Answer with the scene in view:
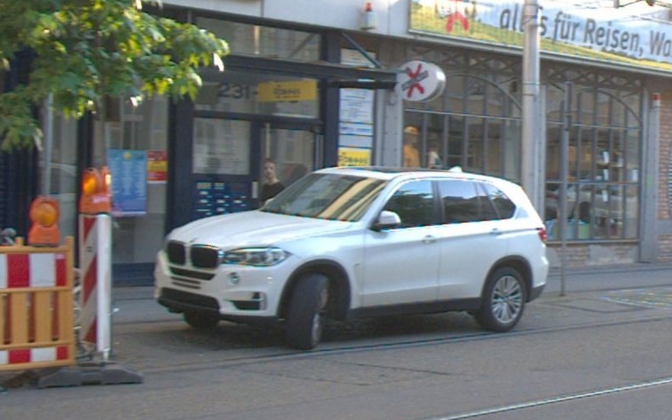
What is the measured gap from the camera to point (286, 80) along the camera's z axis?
60.6 feet

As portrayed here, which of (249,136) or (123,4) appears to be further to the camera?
(249,136)

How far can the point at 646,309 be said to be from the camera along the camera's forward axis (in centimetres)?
1939

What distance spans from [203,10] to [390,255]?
5871mm

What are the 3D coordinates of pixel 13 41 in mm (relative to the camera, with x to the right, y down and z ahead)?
(-2660, -1342, 11790)

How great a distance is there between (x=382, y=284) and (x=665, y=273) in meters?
13.2

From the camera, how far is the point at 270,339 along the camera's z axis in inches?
527

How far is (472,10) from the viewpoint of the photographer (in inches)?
879

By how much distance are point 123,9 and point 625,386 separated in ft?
16.7

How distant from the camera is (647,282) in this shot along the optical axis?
23.7m

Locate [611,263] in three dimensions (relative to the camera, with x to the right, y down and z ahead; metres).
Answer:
(5.38, 1.01, 26.33)

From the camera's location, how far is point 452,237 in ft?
49.1

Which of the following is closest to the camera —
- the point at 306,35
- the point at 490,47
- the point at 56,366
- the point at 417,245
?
the point at 56,366

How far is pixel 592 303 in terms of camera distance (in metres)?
19.7

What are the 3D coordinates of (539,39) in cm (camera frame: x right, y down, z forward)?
(292, -235, 1942)

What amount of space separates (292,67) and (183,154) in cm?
314

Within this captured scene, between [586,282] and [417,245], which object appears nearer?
[417,245]

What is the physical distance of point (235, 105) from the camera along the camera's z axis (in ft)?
73.3

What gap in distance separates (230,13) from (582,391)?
965 centimetres

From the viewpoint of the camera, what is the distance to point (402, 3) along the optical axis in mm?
21287

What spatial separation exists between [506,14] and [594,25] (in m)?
2.52

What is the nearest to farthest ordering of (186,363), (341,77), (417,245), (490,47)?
(186,363) → (417,245) → (341,77) → (490,47)

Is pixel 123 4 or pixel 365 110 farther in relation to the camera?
pixel 365 110
